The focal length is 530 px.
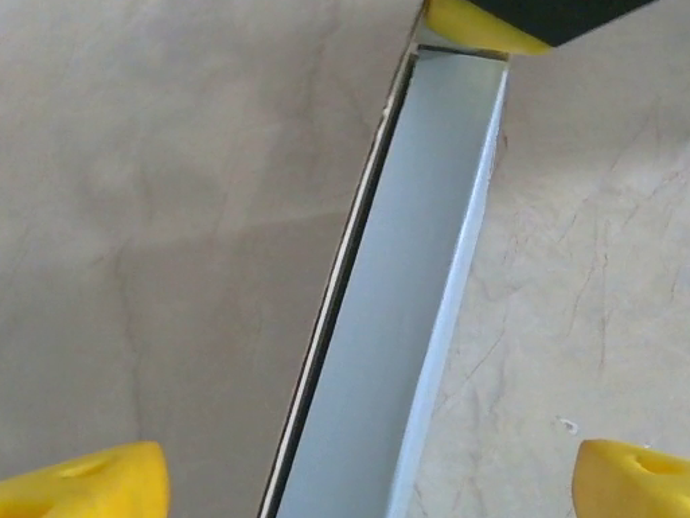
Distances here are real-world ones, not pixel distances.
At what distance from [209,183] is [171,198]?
0.083ft

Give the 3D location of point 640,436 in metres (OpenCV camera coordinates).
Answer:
(0.140, 0.084, 0.240)

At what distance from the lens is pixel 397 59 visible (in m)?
0.334

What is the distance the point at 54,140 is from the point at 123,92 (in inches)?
2.22

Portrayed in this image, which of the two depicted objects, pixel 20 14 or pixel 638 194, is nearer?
pixel 638 194

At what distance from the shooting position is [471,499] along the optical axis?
0.245 m

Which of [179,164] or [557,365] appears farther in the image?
[179,164]

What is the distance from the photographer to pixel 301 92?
33.9 cm

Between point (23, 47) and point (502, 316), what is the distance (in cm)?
39.0

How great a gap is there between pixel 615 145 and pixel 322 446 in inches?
9.61

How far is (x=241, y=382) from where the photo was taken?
0.935 feet

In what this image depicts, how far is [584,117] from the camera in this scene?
29.8 centimetres

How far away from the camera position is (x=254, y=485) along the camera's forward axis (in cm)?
26.6

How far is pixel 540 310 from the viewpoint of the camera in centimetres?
26.8

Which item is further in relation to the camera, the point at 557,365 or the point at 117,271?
the point at 117,271

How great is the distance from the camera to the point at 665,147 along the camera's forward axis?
0.283 m

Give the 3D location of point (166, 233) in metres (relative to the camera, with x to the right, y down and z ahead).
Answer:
(-0.108, -0.015, 0.324)
